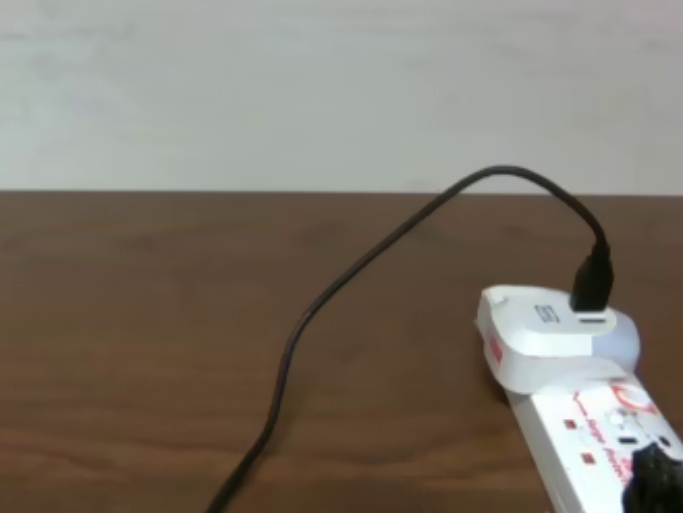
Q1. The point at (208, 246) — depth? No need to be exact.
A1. About 0.53 meters

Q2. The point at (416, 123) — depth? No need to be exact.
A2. About 0.60 meters

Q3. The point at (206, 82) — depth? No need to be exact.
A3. About 0.57 meters

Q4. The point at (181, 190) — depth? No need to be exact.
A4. About 0.62 meters

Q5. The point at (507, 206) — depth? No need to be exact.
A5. About 0.62 meters

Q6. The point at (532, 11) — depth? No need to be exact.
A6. About 0.57 meters

